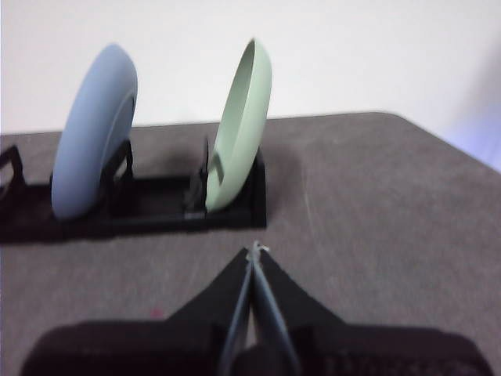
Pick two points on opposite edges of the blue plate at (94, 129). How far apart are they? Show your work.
Real size: about 17.5 cm
Edge pixels: (62, 218), (126, 54)
Apparent size = sqrt((126 - 62)^2 + (218 - 54)^2) = 176 px
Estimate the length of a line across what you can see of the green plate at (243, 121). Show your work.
Real size: about 16.8 cm
Edge pixels: (218, 209), (264, 47)
Apparent size = sqrt((264 - 218)^2 + (209 - 47)^2) = 168 px
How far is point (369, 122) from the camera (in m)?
0.73
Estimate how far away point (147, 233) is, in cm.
38.9
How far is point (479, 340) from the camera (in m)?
0.26
